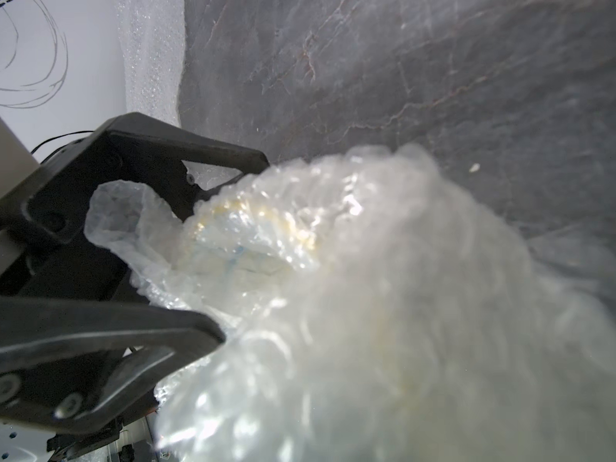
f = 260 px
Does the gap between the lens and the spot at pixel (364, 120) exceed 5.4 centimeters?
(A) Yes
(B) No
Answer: A
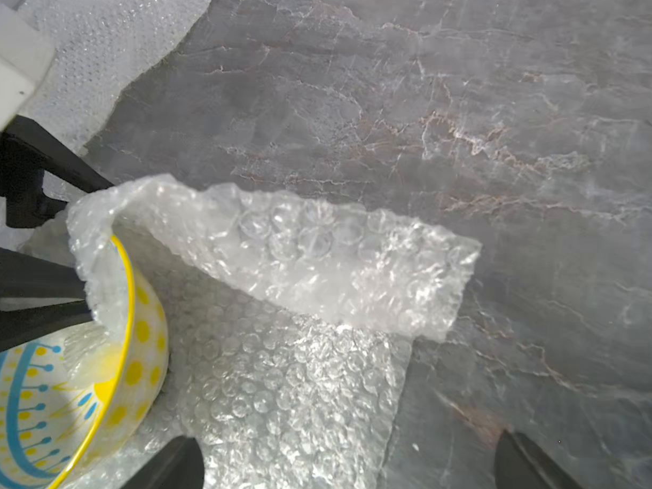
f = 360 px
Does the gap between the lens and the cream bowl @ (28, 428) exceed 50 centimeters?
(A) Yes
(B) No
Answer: B
